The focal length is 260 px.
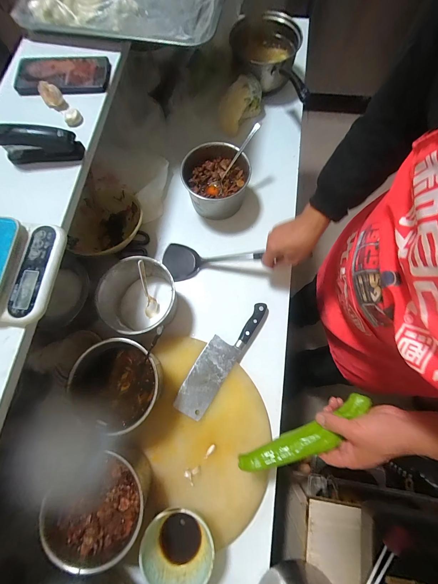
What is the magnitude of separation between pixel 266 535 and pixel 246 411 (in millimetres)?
223

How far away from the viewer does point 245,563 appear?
1.550 ft

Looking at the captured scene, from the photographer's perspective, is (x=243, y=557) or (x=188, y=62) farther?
(x=188, y=62)

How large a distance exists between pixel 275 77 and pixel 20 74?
594 mm

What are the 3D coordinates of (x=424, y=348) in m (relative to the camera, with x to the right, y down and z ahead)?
(0.211, 0.058, 0.264)

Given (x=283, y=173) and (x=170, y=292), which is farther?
(x=283, y=173)

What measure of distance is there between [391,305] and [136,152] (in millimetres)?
683

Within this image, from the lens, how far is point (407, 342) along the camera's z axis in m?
0.28

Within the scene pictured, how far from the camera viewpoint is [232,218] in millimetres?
661

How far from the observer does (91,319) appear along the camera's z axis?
0.57m

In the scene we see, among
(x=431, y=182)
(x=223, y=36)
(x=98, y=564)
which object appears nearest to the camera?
(x=431, y=182)

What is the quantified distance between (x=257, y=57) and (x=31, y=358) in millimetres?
932

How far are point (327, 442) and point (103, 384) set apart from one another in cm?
39.0

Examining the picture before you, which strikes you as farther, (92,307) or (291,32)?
(291,32)

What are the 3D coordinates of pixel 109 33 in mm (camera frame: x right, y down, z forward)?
(-197, -466, 463)

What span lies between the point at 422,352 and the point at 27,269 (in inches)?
18.99

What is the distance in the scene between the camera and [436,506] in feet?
1.72

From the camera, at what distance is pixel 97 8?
477 mm

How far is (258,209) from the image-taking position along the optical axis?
0.67 m

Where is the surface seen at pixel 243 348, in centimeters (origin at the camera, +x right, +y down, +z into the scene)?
(5.2, 12.1, 55.4)

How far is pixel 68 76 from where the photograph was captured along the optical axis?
1.469 ft

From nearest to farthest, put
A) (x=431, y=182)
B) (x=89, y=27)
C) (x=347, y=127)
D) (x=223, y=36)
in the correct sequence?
1. (x=431, y=182)
2. (x=89, y=27)
3. (x=223, y=36)
4. (x=347, y=127)

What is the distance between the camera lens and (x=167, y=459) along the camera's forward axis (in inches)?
19.72
